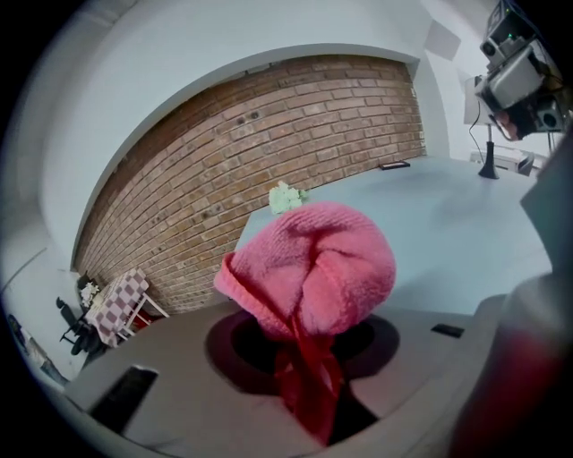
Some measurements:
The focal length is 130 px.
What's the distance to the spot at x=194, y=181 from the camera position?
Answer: 23.4 in
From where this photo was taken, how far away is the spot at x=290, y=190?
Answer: 18.6 in
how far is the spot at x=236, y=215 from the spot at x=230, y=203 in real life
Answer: 2.8 in
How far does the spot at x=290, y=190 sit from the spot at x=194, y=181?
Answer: 20.8 in
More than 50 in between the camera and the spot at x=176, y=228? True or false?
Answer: false
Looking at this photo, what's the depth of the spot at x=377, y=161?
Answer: 26.2 in
